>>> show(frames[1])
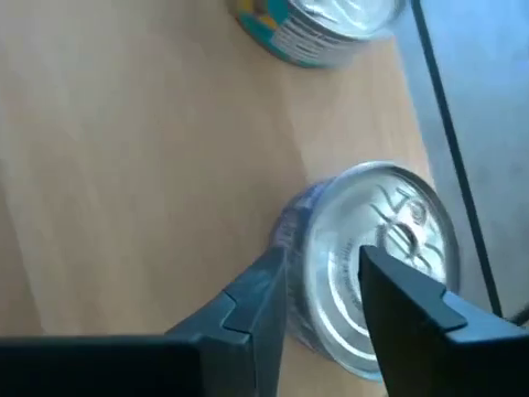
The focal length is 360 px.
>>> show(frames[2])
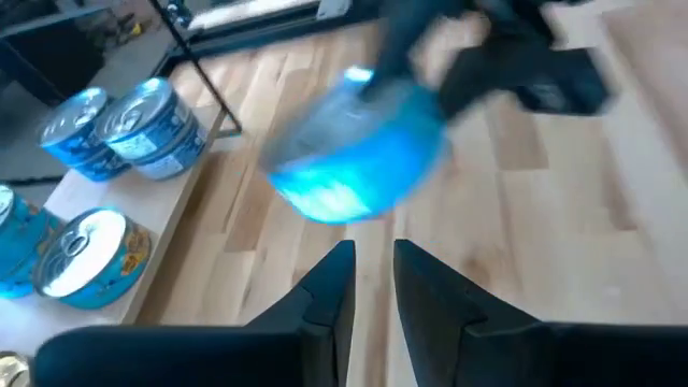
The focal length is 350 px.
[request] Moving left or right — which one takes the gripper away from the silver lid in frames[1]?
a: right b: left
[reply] b
